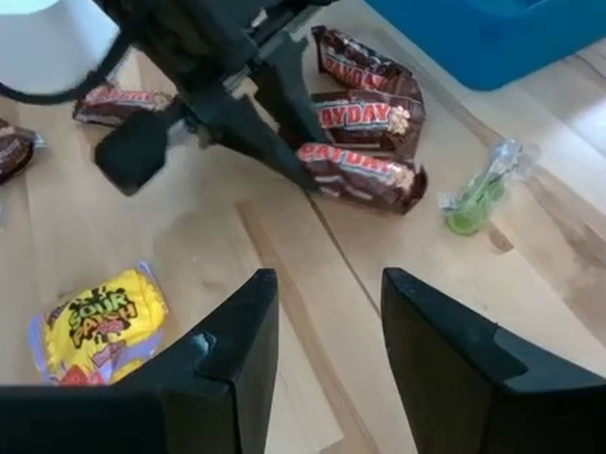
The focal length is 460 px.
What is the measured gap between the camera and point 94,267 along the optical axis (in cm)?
28.6

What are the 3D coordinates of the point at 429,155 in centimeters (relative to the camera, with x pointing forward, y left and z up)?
(30.2, -8.3, 4.7)

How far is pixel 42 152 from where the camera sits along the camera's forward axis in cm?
35.0

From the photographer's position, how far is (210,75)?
9.28 inches

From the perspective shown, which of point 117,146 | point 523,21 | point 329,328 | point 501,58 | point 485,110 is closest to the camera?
point 117,146

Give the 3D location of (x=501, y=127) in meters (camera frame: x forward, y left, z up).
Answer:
(0.307, -0.133, 0.067)

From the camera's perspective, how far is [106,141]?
0.743 ft

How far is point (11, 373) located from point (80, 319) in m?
0.054

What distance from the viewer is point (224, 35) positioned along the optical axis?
208 mm

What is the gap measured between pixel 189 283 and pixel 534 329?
0.189 m

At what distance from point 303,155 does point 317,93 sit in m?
0.086

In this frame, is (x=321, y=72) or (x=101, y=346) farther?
(x=321, y=72)

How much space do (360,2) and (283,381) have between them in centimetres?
33.5

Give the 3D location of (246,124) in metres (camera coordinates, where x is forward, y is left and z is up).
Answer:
(0.252, 0.031, 0.056)

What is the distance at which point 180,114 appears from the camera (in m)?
0.251

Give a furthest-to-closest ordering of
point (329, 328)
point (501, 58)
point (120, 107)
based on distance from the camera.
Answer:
point (120, 107) > point (501, 58) > point (329, 328)

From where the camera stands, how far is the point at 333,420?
221 mm

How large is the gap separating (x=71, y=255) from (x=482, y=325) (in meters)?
0.280

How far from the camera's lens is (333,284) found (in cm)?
26.0

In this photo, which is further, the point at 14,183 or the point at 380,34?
the point at 380,34

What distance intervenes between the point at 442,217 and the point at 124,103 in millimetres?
243

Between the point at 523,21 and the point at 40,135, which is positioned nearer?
the point at 523,21

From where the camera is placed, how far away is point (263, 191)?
11.92 inches
